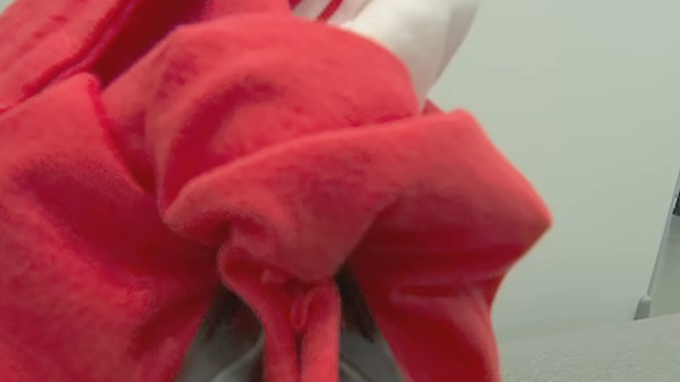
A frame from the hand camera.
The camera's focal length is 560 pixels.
- What is the depth value of the spot at <305, 220> (inches)? A rough figure will do.
- 3 inches
- What is the depth value of the spot at <515, 104> (inches)? A rough figure will do.
- 41 inches
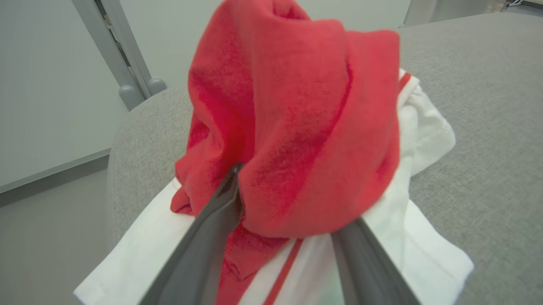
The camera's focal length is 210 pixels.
- What is the depth value of the spot at <45, 151> (inches)? A rough figure will do.
- 20 inches
- What is the depth value of the spot at <112, 178> (inches)? A rough figure will do.
- 8 inches
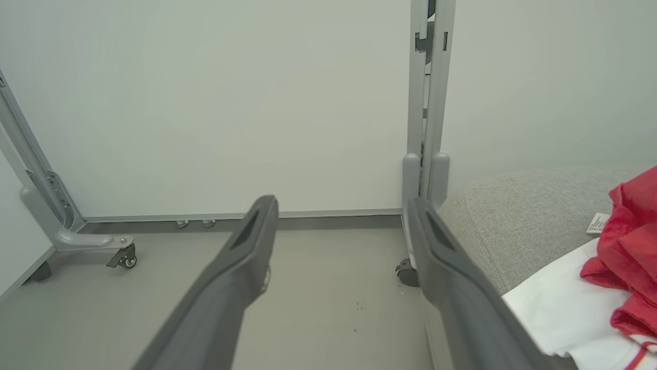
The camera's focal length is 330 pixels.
- What is the depth value of the spot at <294, 24> (inches)? A rough figure will do.
- 25 inches
- What is the depth value of the spot at <69, 189> (inches)? A rough figure will do.
- 36 inches
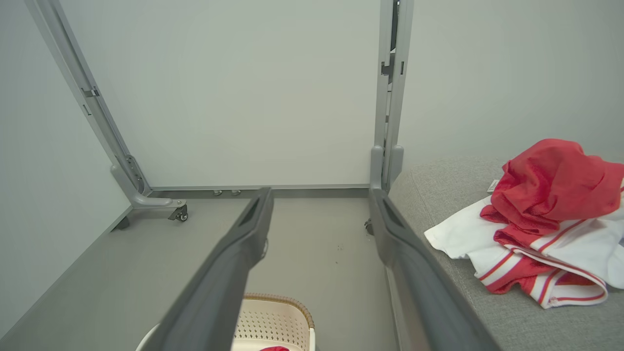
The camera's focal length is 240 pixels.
- What is the depth value of the spot at <419, 125> (inches)? A rough figure will do.
- 30 inches
- What is the depth value of the seat near <438, 190> (inches)? A rough figure will do.
- 16 inches
